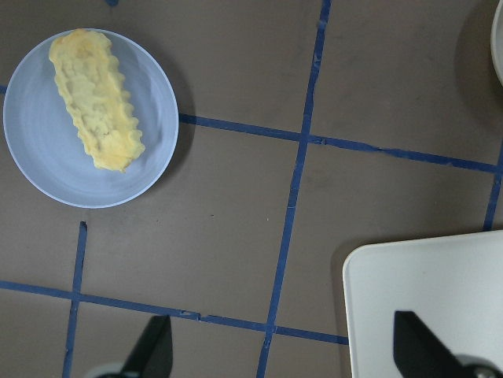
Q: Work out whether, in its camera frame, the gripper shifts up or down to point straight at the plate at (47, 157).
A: up
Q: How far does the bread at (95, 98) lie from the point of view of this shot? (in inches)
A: 15.2 inches
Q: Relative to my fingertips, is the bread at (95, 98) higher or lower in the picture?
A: higher
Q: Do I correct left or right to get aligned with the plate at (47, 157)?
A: left
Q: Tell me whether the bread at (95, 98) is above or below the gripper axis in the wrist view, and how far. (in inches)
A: up: 5.0 inches
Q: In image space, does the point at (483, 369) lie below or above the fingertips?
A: below
